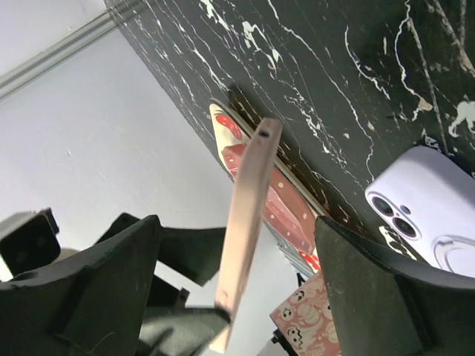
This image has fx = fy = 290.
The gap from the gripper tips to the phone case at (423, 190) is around 10 centimetres.
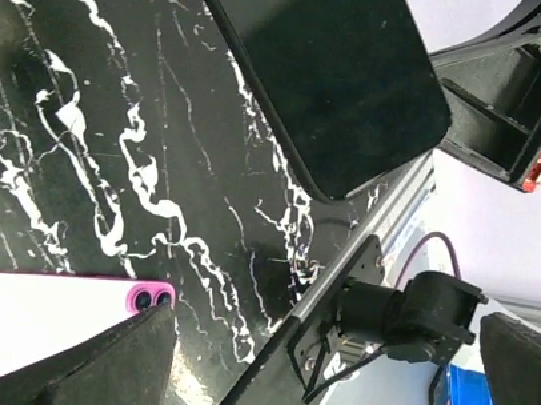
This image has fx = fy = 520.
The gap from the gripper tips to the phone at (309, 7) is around 13 centimetres.
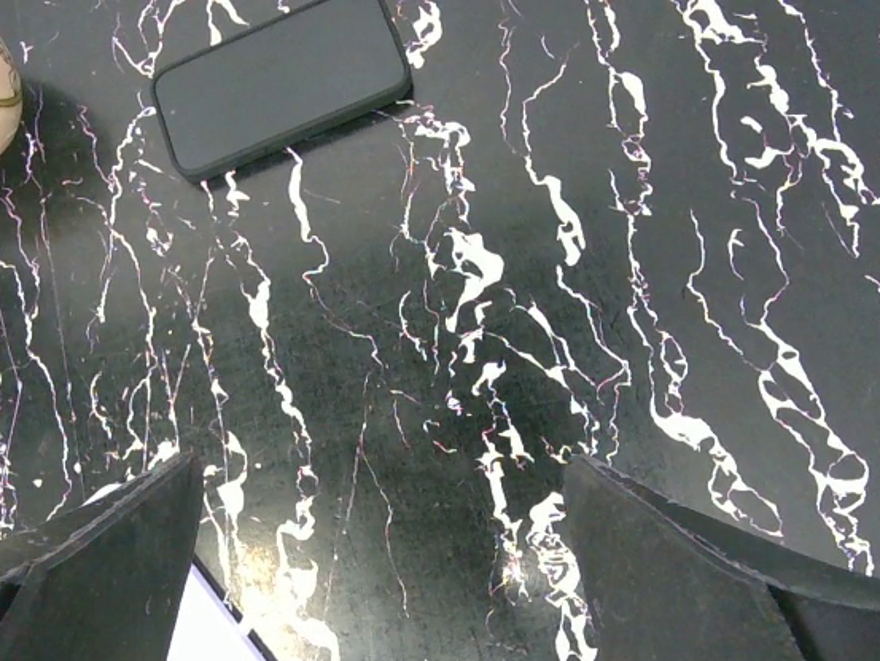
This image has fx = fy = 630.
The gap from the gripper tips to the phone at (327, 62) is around 30 centimetres.
